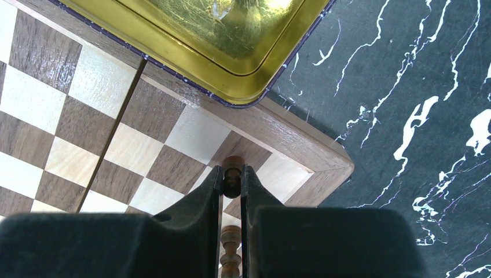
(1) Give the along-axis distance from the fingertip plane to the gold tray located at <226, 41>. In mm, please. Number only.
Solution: 51
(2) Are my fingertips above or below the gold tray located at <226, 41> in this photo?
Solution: below
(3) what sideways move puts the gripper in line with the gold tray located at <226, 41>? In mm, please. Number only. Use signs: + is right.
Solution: -3
